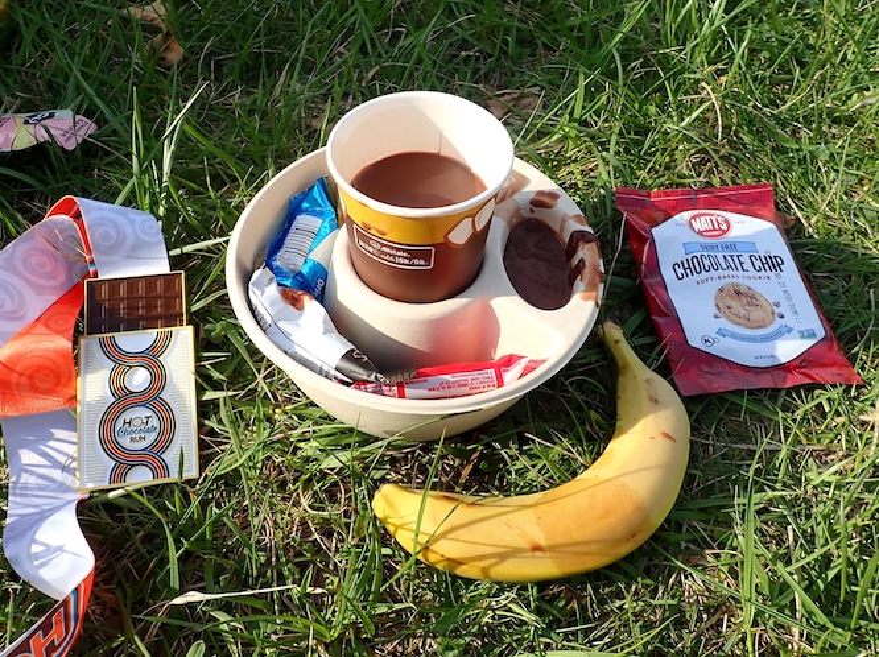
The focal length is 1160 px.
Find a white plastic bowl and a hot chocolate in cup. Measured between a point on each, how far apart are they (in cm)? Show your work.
White plastic bowl: at (413, 321), depth ~ 60.5 cm
Hot chocolate in cup: at (417, 189), depth ~ 61.7 cm
Gap in the image plane ~ 7.0 cm
Depth gap = 61.7 - 60.5 = 1.2 cm
Distance = sqrt(gap in the image plane**2 + depth gap**2) = sqrt(7.0**2 + 1.2**2) = 7.1 cm
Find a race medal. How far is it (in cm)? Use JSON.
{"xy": [135, 385], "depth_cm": 66.1}
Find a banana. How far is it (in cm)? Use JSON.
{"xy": [560, 509], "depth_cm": 58.5}
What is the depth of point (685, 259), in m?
0.712
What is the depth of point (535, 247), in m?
0.654
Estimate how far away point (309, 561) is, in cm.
61.7
